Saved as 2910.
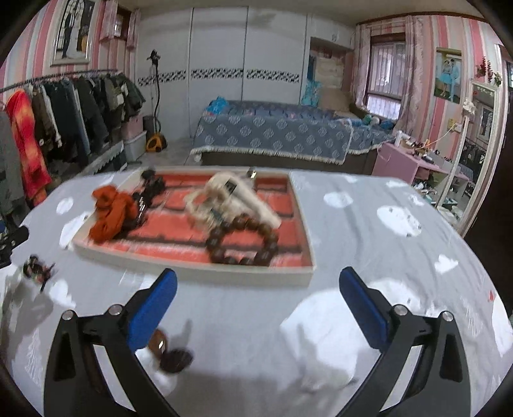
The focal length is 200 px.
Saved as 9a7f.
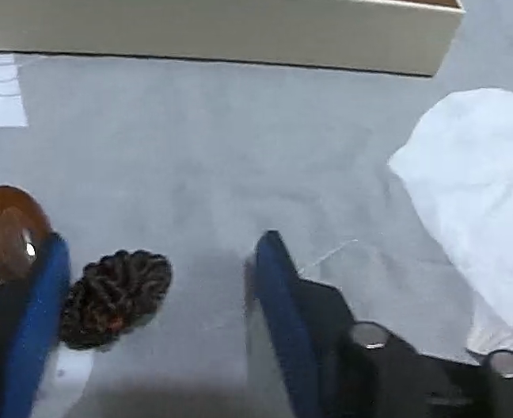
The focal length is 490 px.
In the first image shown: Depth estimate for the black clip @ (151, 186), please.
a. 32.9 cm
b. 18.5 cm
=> a.
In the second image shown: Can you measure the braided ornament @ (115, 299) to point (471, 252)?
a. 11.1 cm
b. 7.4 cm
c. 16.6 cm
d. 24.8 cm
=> a.
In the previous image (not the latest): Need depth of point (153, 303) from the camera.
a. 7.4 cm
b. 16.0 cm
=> a.
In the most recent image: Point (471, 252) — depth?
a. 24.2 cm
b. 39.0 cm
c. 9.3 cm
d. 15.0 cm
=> d.
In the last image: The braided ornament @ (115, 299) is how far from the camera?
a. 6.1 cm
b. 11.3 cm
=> b.
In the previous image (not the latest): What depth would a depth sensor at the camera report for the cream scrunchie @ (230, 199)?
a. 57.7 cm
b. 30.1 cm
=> b.
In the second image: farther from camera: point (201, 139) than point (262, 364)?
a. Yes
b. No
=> a.
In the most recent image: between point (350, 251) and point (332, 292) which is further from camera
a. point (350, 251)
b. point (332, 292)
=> a.
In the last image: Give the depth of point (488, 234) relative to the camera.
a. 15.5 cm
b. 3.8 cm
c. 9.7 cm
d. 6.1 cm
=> a.
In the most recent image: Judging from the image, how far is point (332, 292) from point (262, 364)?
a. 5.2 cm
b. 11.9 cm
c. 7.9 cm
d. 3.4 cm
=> d.
